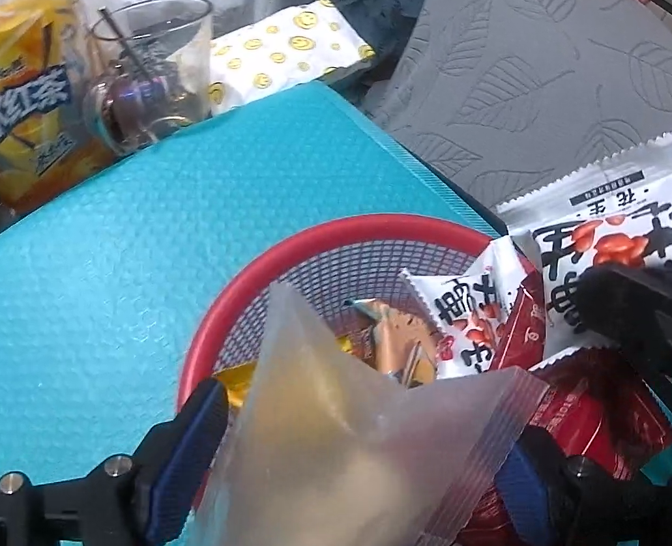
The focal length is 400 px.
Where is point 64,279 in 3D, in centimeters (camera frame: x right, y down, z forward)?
(-15.0, 0.3, 18.5)

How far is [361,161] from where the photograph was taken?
0.890 ft

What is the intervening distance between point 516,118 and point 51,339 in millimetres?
512

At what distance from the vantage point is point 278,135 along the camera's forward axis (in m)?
0.267

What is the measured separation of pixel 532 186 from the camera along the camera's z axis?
1.473 ft

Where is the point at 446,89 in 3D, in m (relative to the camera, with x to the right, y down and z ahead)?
(0.143, -0.241, 0.473)

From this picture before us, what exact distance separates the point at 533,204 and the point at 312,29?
0.316 metres

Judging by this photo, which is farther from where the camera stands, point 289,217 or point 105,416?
point 289,217

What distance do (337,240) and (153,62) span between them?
18.7 cm

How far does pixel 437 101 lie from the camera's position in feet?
1.589

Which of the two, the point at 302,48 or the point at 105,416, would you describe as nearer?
the point at 105,416

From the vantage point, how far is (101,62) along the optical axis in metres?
0.191

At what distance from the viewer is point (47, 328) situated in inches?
6.70

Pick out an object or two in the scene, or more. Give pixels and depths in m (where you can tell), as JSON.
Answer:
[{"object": "iced-tea bottle", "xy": [21, 94]}, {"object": "translucent frosted bag", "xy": [347, 490]}, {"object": "glass cup", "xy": [151, 67]}, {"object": "red mesh basket", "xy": [347, 236]}, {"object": "leaf-pattern cushion", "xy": [562, 60], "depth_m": 0.383}, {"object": "smiley-print sheet", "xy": [289, 55], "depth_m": 0.319}]

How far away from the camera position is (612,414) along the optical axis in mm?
100

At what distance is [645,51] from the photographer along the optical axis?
12.66 inches

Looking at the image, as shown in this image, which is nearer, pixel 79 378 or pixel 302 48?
pixel 79 378

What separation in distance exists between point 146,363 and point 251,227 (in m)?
0.096
